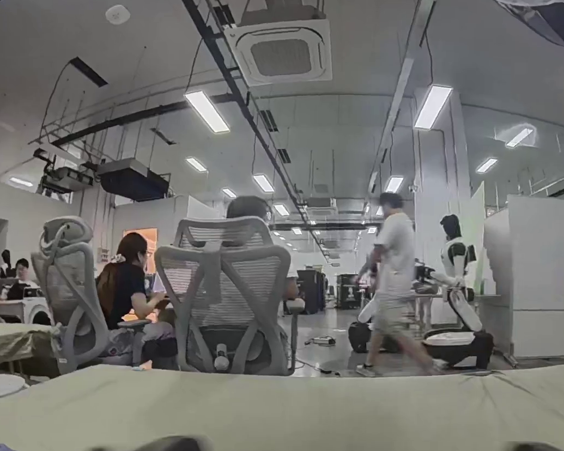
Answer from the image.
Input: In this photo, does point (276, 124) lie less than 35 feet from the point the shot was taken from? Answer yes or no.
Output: Yes.
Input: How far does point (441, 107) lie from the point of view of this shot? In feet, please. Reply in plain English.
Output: About 12.7 feet from the camera.
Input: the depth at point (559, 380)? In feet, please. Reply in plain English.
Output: That's 2.0 feet.
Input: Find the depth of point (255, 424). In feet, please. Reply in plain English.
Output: About 1.9 feet from the camera.
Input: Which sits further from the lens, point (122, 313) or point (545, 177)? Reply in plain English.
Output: The more distant is point (545, 177).
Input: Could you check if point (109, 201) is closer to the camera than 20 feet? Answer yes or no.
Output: No.
